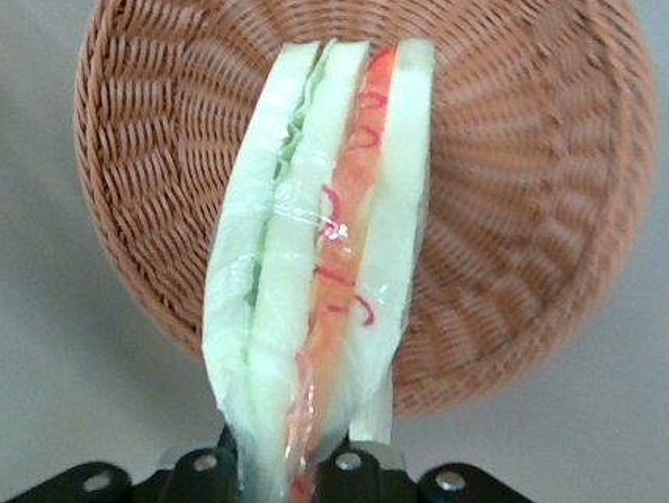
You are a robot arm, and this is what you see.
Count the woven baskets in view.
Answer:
There is one woven basket in view.
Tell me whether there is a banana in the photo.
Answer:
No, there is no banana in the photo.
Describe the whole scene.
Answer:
A black gripper at the bottom edge is by a sandwich in clear plastic wrap, with white bread and layers of orange-red and green filling. Behind it is a round, brown woven basket on a plain grey surface.
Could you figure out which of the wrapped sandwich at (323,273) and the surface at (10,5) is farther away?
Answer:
the surface at (10,5)
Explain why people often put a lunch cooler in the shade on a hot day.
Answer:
Shade keeps the sun from warming the cooler, so the food inside stays cold for longer.
